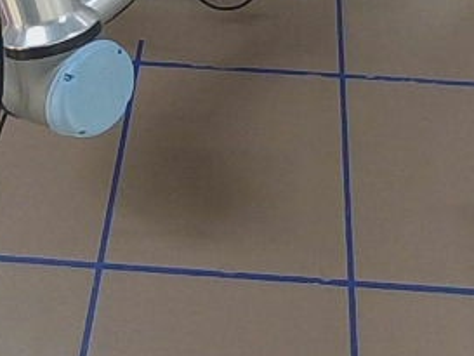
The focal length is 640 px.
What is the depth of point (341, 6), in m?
1.342
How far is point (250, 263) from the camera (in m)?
1.023
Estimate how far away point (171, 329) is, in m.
0.964
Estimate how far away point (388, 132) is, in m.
1.162
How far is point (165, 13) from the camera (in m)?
1.321
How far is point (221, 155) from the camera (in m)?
1.133
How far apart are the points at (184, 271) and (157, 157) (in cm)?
21.5
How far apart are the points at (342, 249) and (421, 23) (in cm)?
52.1
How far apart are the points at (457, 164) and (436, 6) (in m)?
0.375
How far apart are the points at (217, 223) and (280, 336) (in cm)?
20.3
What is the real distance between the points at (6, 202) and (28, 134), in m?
0.132
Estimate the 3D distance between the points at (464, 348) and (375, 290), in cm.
14.6
